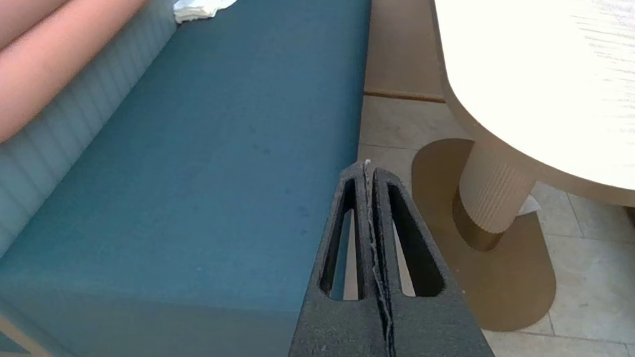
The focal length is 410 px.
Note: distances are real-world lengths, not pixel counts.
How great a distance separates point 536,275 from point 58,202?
1.251m

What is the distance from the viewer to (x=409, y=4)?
5.204 feet

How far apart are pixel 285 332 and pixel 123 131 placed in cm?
53.2

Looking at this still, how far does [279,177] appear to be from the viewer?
757 mm

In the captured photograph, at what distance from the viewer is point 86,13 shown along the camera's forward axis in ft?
2.366

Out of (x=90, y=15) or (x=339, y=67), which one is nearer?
(x=90, y=15)

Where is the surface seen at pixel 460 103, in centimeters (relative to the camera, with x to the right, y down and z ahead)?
(14.1, -7.4, 40.2)

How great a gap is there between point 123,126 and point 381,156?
3.195 ft

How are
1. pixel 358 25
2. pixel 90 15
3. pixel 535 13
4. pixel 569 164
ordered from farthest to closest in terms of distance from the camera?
pixel 358 25
pixel 90 15
pixel 535 13
pixel 569 164

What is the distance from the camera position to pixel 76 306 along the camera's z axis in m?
0.648

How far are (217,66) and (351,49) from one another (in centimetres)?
35.4

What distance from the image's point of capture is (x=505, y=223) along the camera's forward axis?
1155 mm

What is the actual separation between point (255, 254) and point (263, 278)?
4.6cm

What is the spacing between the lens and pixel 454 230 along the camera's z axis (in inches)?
51.94

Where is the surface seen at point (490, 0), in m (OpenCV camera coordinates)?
(0.250, -0.255, 0.591)

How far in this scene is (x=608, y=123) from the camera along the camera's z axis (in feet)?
1.293

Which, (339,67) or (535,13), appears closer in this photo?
(535,13)

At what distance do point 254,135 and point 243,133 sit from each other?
0.023 meters

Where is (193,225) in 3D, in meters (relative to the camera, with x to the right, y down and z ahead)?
(-0.203, 0.078, 0.679)

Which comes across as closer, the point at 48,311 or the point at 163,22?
the point at 48,311

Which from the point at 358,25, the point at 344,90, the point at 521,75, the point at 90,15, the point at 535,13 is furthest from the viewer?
the point at 358,25

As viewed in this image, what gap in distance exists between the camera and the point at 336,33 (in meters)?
1.159

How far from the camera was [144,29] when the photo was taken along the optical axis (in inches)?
40.86
